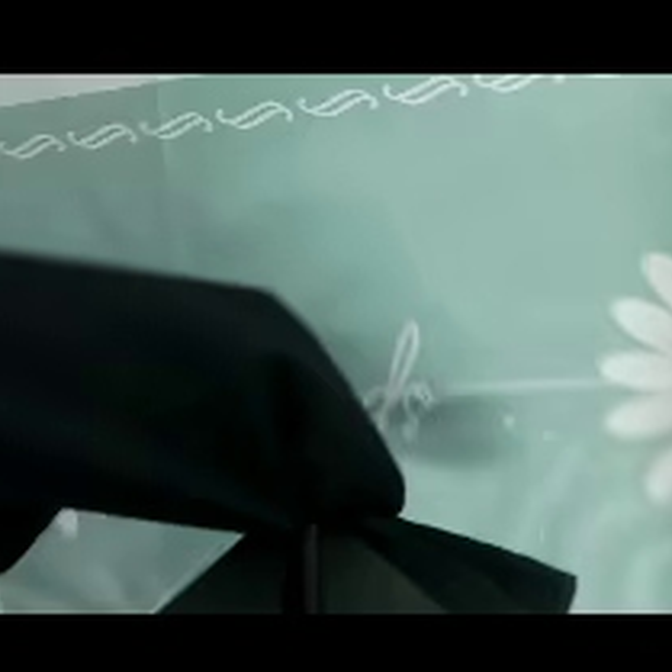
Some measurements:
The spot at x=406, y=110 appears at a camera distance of 304 millimeters.
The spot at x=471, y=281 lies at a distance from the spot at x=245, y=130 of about 113 millimeters.
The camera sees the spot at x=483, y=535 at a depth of 311 millimeters.
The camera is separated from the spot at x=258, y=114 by 314 millimeters.
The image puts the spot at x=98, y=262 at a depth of 331 millimeters.
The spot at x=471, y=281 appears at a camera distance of 303 millimeters.
